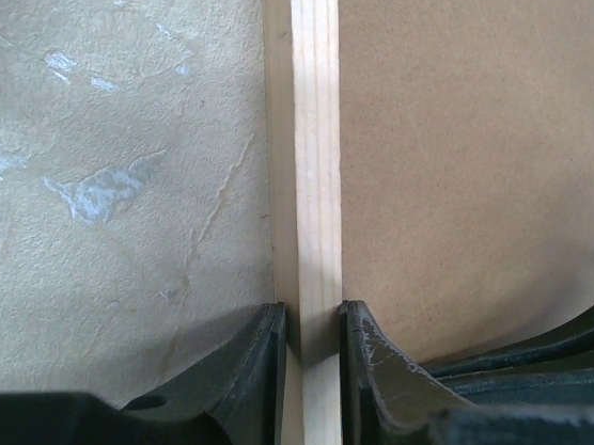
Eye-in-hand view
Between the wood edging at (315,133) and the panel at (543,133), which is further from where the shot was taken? Looking at the panel at (543,133) and the wood edging at (315,133), the one further back is the panel.
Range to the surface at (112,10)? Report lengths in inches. The surface at (112,10) is at a depth of 4.9 in.
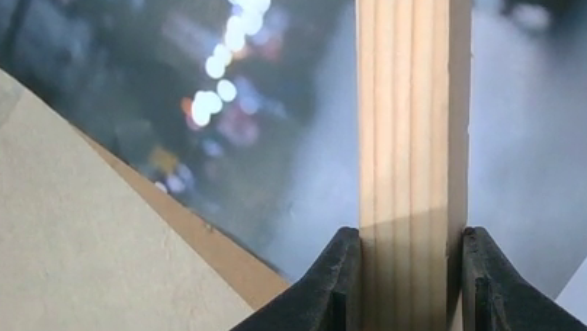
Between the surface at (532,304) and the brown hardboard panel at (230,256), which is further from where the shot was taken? Looking at the brown hardboard panel at (230,256) and the surface at (532,304), the one further back is the brown hardboard panel at (230,256).
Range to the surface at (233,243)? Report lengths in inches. The surface at (233,243) is at a depth of 9.7 in.
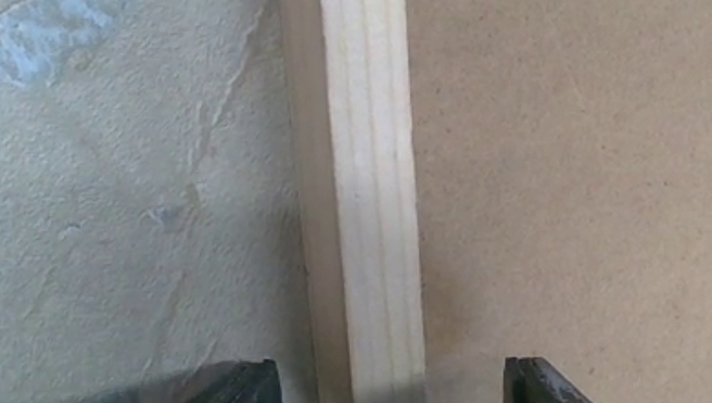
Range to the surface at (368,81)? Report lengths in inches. The surface at (368,81) is at a depth of 5.3 in.
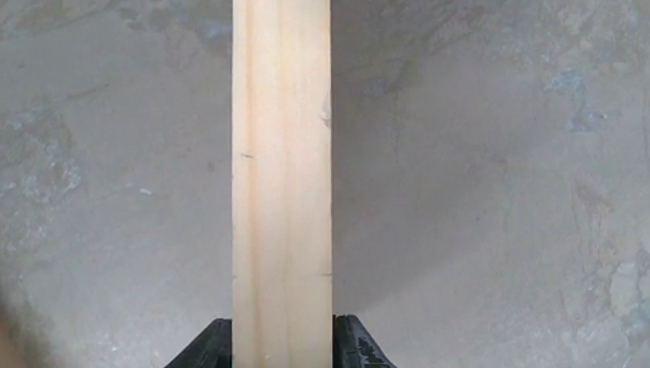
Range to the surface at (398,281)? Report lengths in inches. The surface at (398,281) is at a depth of 17.6 in.
